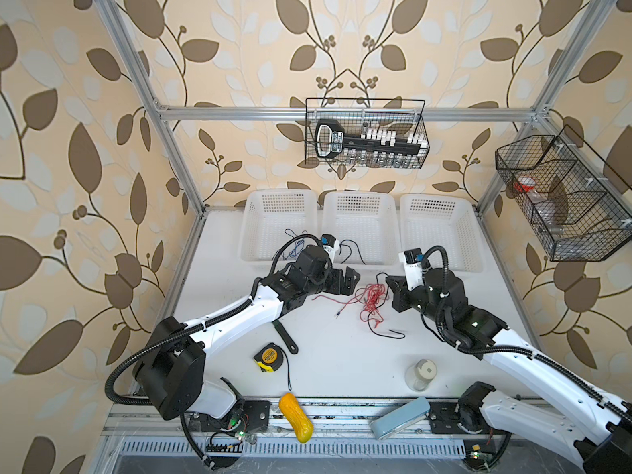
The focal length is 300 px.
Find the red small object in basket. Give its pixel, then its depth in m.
(527, 188), 0.822 m
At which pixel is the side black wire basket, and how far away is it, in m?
(580, 211), 0.736 m
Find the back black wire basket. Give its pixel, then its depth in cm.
(339, 131), 83.2 cm
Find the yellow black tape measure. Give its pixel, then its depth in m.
(271, 357), 0.819 m
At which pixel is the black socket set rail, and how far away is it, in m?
(332, 140), 0.855 m
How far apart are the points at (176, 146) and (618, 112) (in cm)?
125.2
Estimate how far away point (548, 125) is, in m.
0.868
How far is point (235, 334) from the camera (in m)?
0.501
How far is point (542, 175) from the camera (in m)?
0.877
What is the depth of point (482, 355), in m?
0.540
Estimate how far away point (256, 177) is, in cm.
114.7
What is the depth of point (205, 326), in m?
0.459
